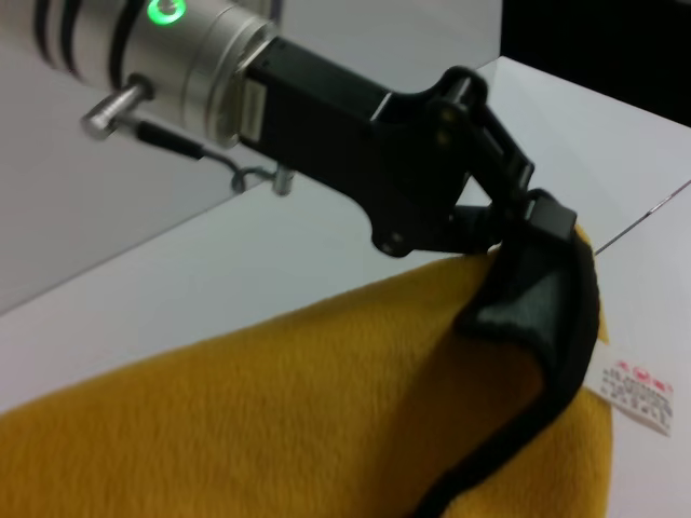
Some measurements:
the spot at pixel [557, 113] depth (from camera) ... 86.8 cm
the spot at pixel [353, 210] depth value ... 77.9 cm
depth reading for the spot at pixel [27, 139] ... 64.8 cm
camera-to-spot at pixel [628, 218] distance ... 70.2 cm
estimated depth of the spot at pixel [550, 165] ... 78.6 cm
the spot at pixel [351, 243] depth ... 74.1 cm
